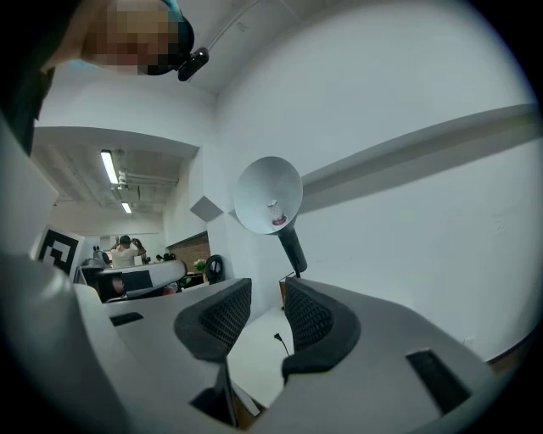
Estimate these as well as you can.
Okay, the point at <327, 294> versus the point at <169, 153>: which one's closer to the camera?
the point at <327, 294>
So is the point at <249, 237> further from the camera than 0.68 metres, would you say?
yes
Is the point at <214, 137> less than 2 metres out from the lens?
yes
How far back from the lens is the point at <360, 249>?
roughly 0.537 metres
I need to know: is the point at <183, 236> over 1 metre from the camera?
yes
